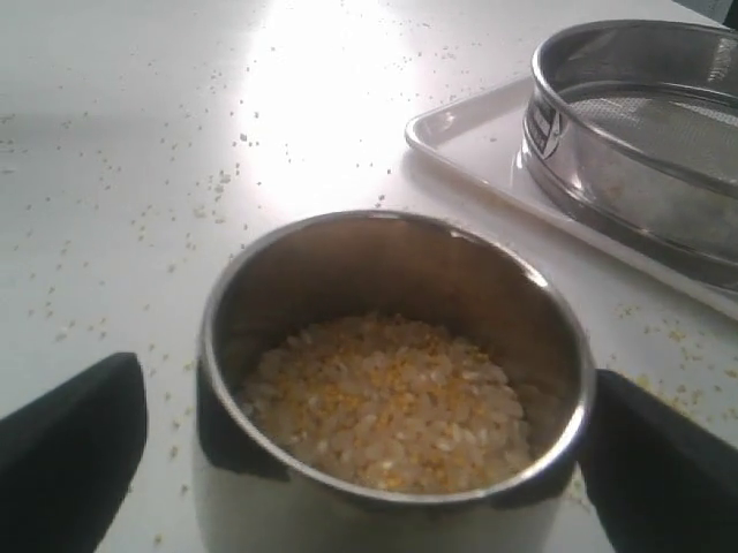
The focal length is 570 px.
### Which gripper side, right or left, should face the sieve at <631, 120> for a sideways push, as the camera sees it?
Right

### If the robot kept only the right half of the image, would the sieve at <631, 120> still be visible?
Yes

